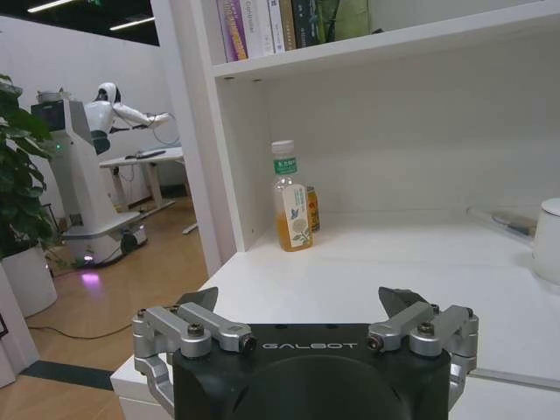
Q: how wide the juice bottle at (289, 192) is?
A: 0.059 m
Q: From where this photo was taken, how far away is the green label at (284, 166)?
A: 0.618 m
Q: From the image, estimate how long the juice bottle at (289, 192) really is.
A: 0.203 m
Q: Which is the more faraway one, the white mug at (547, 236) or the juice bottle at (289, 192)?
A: the juice bottle
